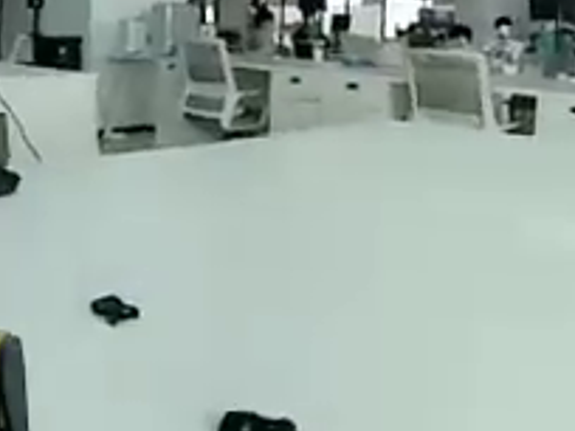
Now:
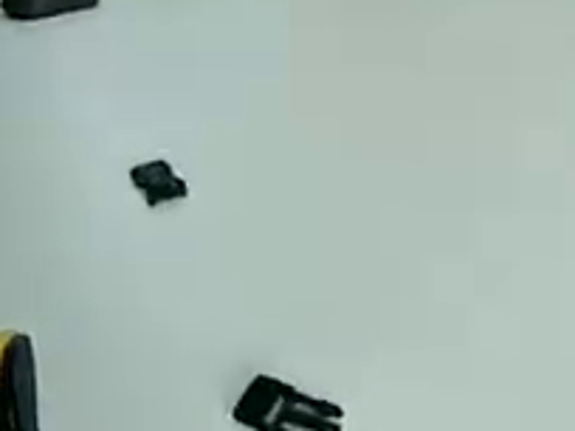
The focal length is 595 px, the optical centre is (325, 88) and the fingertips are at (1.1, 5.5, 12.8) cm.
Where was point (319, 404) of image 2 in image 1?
[281, 423]
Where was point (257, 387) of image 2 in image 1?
[229, 418]
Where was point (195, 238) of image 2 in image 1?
[151, 344]
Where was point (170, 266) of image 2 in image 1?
[142, 358]
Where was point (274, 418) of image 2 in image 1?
out of view
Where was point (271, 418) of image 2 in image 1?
out of view
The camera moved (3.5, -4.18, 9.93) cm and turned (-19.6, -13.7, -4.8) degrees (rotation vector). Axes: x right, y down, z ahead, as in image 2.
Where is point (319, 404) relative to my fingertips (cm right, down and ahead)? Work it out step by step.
Same point in image 1: (281, 423)
Lens distortion: significant, but it mostly cancels in the depth
Without the rotation = (281, 423) rotated by (19.6, 13.7, 4.8) degrees = (405, 193)
Parallax in y = 193 - 404 = -211 px
Pixels from centre = 193 - 88 = 105 px
Depth = (focal length × move down - pixels from centre × move ahead) / parallax = (595 × (-4.18) - 105 × 9.93) / (-211) = (-2487.1 - 1042.65) / (-211) = -3529.75 / (-211) = 16.7 cm
Right of the camera ≈ -0.2 cm
Down from the camera ≈ 9.9 cm
From the fingertips = (right, down, depth) - fingertips = (-0.2, 9.9, 16.7) - (1.1, 5.5, 12.8) = (-1.3, 4.4, 3.9) cm
Would closing now pinch that exact spot? no
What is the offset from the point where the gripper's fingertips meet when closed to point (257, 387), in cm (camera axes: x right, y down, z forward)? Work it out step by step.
Same point in image 1: (229, 418)
Lens distortion: too large to triangulate
Depth by eye ≈ 17.9 cm
Right of the camera ≈ -2.2 cm
Down from the camera ≈ 10.0 cm
From the fingertips = (right, down, depth) - fingertips = (-2.2, 10.0, 17.9) - (1.1, 5.5, 12.8) = (-3.3, 4.5, 5.1) cm
Would closing now pinch that exact spot? no
